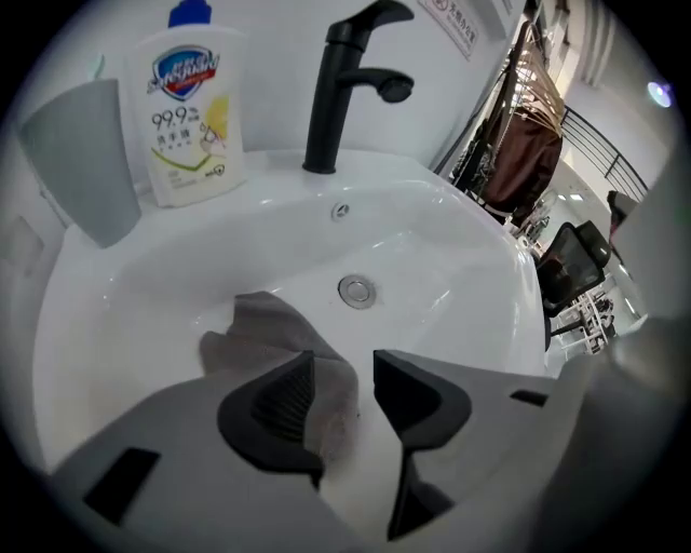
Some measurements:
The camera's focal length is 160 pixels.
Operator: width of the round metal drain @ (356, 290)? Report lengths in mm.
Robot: 57 mm.
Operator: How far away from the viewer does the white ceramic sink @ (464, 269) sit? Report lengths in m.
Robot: 0.296 m.
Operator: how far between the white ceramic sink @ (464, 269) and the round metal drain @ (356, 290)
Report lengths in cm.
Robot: 24.0 cm.
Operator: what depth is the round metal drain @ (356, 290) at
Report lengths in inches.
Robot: 9.7 in.
